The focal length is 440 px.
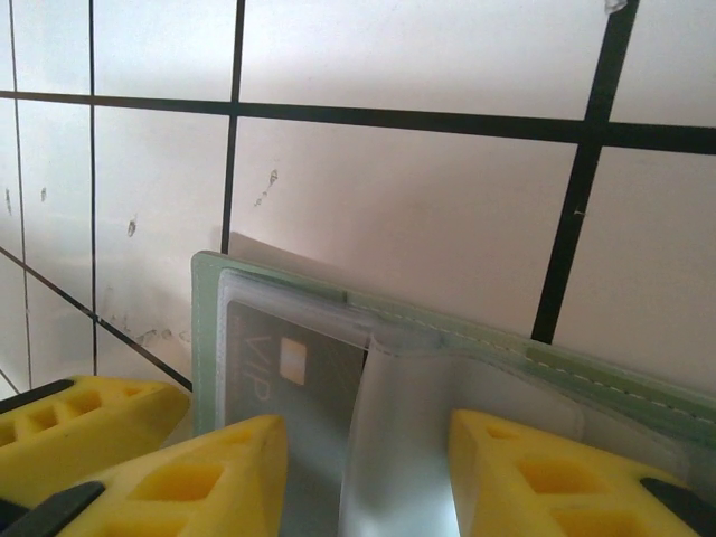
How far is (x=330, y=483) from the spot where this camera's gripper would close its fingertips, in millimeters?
29

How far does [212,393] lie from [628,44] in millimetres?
140

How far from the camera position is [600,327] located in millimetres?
78

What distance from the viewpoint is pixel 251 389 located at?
0.418 feet

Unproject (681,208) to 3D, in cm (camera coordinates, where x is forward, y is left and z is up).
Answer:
(6.9, -5.1, 1.0)

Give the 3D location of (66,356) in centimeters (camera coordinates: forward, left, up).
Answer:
(24.4, 16.2, -4.6)

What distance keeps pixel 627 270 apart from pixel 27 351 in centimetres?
34.4

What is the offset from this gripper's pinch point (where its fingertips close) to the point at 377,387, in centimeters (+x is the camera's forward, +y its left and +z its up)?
(0.5, -0.2, 0.9)

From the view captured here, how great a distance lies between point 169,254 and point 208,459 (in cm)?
11.1

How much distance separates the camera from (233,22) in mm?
129

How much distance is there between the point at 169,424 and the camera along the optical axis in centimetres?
15.9

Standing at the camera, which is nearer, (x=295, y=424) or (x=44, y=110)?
(x=295, y=424)

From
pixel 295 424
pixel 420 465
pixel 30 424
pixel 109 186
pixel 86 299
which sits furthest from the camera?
pixel 86 299

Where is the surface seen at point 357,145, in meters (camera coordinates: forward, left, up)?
(0.106, 0.000, 0.031)

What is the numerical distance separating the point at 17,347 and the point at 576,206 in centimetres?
35.9

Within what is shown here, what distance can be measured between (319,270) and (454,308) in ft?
0.13

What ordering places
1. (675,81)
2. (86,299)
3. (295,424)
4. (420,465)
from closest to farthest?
1. (675,81)
2. (420,465)
3. (295,424)
4. (86,299)

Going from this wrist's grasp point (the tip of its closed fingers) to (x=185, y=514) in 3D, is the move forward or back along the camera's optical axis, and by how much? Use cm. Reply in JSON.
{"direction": "back", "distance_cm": 3.6}

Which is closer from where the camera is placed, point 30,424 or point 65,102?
point 30,424

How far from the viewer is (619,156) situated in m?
0.07

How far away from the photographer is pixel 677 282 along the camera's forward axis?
0.07 meters

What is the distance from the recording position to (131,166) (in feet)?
0.57

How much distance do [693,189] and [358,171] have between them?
0.216 ft

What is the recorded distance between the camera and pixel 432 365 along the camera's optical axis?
93 mm

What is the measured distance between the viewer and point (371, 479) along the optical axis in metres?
0.10

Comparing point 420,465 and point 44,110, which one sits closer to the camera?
point 420,465

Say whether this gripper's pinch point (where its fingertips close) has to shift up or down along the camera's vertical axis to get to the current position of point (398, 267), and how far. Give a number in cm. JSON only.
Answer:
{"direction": "up", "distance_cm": 3.6}
